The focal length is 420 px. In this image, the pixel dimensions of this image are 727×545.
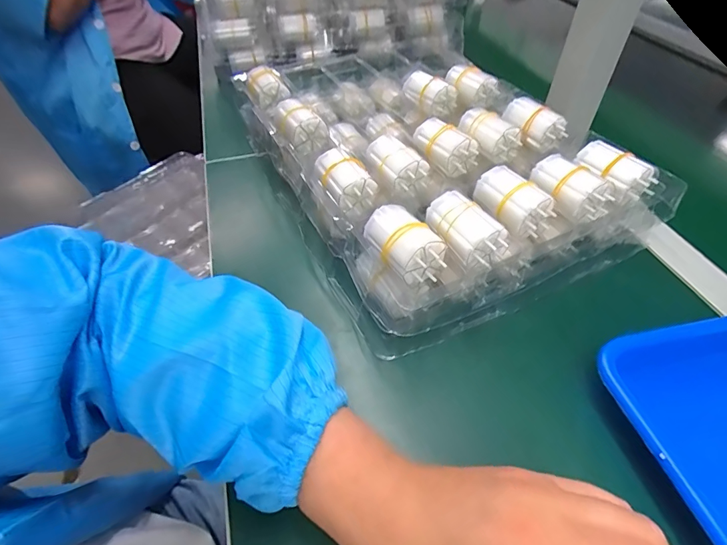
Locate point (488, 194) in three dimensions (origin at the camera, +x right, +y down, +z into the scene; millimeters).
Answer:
(105, -66, 353)

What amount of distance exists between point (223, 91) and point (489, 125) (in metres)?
0.436

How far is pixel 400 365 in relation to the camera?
0.325 metres

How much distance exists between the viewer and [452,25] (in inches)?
26.69

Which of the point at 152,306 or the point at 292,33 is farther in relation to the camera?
the point at 292,33

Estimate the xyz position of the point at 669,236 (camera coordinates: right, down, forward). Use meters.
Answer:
(0.294, -0.035, 0.405)

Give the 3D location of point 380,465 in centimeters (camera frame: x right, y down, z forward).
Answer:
(0.9, 9.7, 21.2)

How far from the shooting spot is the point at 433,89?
460 millimetres

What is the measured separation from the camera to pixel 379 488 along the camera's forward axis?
7.94 inches

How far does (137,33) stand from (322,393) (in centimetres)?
109.4

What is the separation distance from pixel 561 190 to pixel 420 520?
275 mm

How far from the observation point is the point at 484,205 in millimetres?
363

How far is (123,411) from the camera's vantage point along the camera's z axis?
0.240m

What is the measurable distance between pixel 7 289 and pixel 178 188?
27.31 inches

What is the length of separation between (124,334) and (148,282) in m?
0.037

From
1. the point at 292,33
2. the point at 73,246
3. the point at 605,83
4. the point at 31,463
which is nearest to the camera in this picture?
the point at 31,463

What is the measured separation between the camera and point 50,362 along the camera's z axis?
0.684ft

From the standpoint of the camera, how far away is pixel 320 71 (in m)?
0.563

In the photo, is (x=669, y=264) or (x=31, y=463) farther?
(x=669, y=264)

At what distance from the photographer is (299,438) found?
0.213 meters

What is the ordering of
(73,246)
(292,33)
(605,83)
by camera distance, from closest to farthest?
(73,246) → (605,83) → (292,33)

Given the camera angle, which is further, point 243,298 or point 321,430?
point 243,298

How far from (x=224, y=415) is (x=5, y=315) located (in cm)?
11.4
